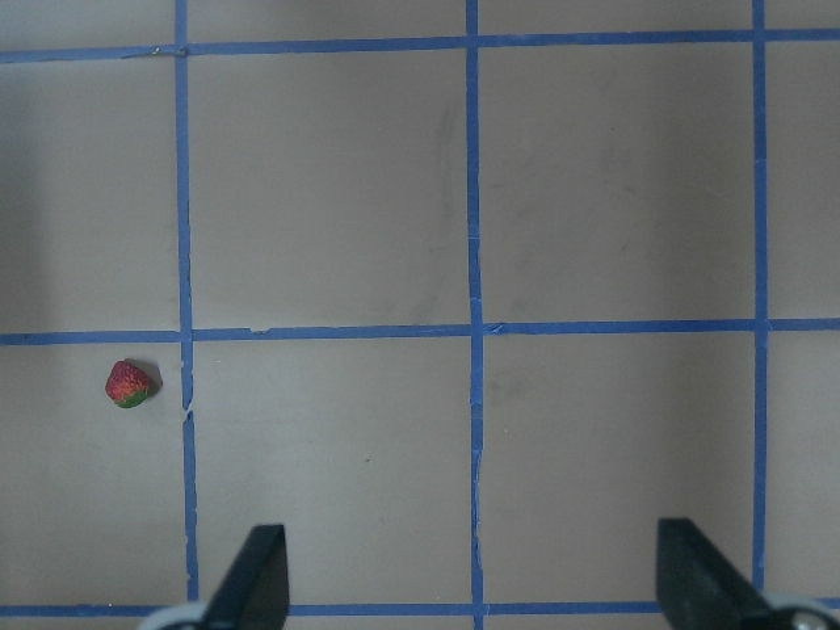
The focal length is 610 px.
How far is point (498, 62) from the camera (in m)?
0.499
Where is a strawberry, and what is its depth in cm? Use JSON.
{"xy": [129, 383], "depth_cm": 48.6}
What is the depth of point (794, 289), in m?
0.502
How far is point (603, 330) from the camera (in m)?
0.507
